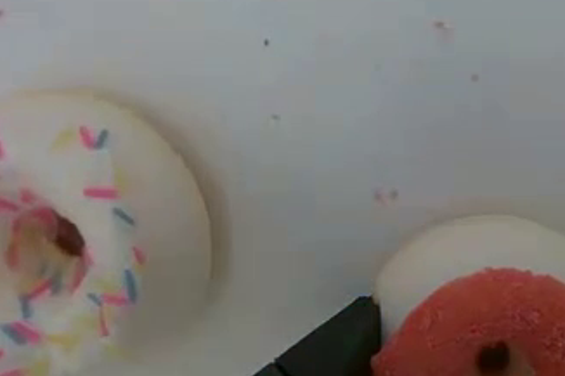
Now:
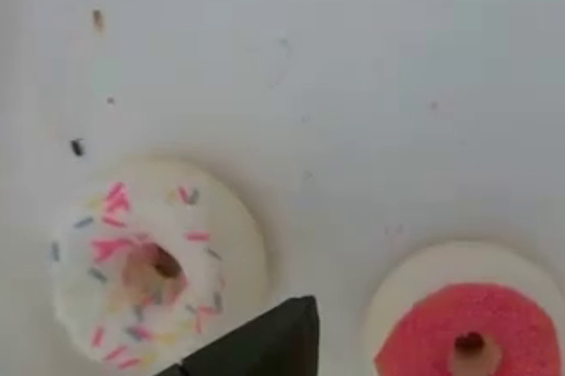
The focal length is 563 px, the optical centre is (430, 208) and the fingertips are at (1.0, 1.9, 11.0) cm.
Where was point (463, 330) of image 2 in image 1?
[483, 338]
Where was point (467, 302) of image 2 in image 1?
[489, 298]
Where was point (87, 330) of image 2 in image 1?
out of view
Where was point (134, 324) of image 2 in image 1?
[17, 321]
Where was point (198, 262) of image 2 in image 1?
[104, 230]
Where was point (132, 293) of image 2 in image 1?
[20, 278]
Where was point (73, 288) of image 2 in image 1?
out of view
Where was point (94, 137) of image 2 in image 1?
out of view
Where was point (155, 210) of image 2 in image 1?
[40, 156]
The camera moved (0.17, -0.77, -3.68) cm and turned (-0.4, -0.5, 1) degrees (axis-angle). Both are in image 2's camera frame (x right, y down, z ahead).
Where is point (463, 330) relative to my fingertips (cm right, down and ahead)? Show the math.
Same point in image 1: (483, 338)
Lens distortion: small
Corrected for the turn = (483, 338) rotated by (0.4, 0.5, -1) degrees = (490, 333)
Parallax in x = 490 - 463 = 27 px
Pixels from centre = 490 - 430 = 60 px
Depth = (focal length * move right - pixels from centre * move ahead) / parallax = (563 * 0.17 - 60 * (-3.68)) / 27 = (95.71 - (-220.8)) / 27 = 316.51 / 27 = 11.7 cm
Right of the camera = (x - centre x) * depth / focal length = (463 - 430) * 11.7 / 563 = 0.7 cm
Down from the camera = (y - centre y) * depth / focal length = (330 - 208) * 11.7 / 563 = 2.5 cm
From the fingertips = (right, down, depth) - fingertips = (0.7, 2.5, 11.7) - (1.0, 1.9, 11.0) = (-0.3, 0.6, 0.7) cm
Between the fingers? yes
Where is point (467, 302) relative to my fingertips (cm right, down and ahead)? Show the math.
Same point in image 1: (489, 298)
Lens distortion: small
Corrected for the turn = (489, 298) rotated by (0.4, 0.5, -1) degrees = (495, 293)
Parallax in x = 495 - 467 = 28 px
Pixels from centre = 495 - 430 = 65 px
Depth = (focal length * move right - pixels from centre * move ahead) / parallax = (563 * 0.17 - 65 * (-3.68)) / 28 = (95.71 - (-239.2)) / 28 = 334.91 / 28 = 12.0 cm
Right of the camera = (x - centre x) * depth / focal length = (467 - 430) * 12.0 / 563 = 0.8 cm
Down from the camera = (y - centre y) * depth / focal length = (302 - 208) * 12.0 / 563 = 2.0 cm
From the fingertips = (right, down, depth) - fingertips = (0.8, 2.0, 12.0) - (1.0, 1.9, 11.0) = (-0.2, 0.1, 1.0) cm
Between the fingers? maybe
